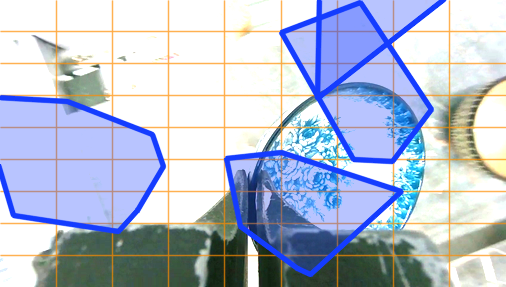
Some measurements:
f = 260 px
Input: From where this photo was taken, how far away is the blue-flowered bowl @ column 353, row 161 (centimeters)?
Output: About 17.5 cm
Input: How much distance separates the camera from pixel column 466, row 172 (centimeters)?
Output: About 32.2 cm
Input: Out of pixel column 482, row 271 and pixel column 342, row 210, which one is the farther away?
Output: Pixel column 482, row 271
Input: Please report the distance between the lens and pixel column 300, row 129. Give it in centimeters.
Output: About 15.5 cm
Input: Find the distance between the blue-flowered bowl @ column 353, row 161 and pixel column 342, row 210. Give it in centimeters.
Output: About 3.4 cm
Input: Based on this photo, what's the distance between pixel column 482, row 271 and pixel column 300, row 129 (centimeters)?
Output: About 35.9 cm
